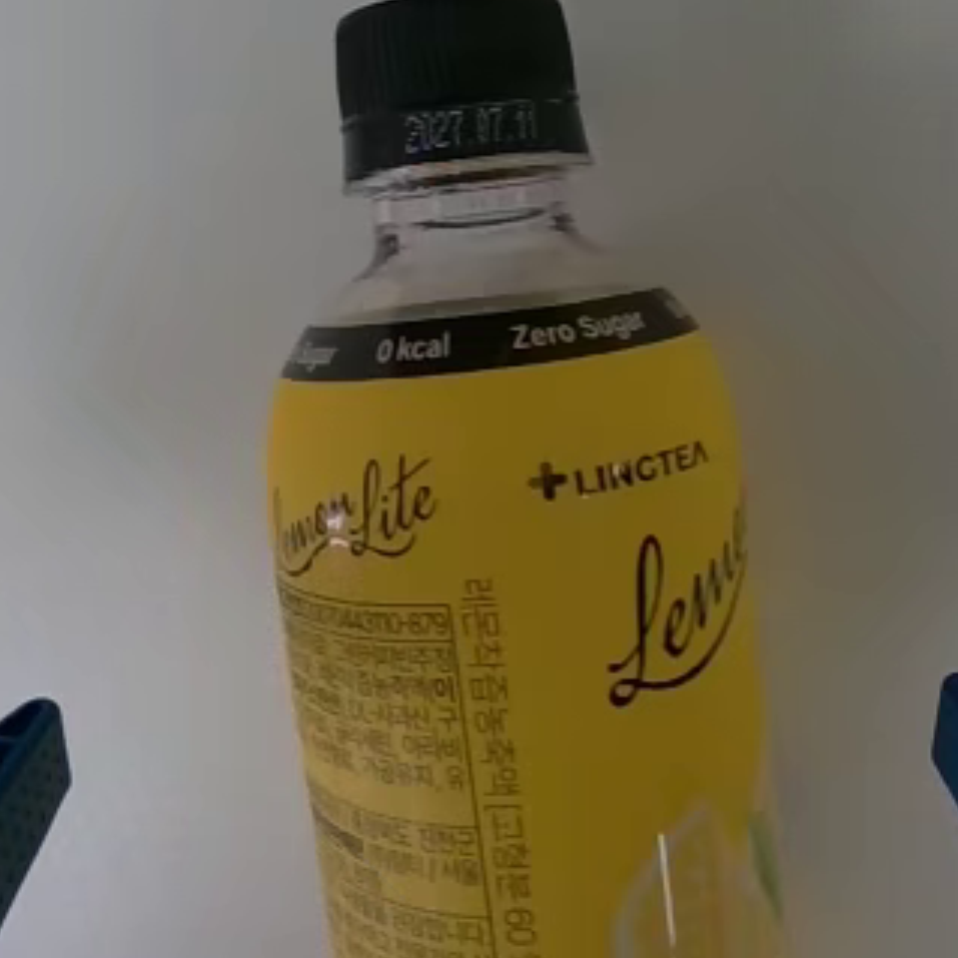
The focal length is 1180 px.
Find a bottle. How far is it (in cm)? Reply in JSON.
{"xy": [542, 770], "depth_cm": 13.2}
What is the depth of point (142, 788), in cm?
22.5
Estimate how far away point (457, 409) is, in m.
0.131
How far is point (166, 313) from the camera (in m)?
0.208
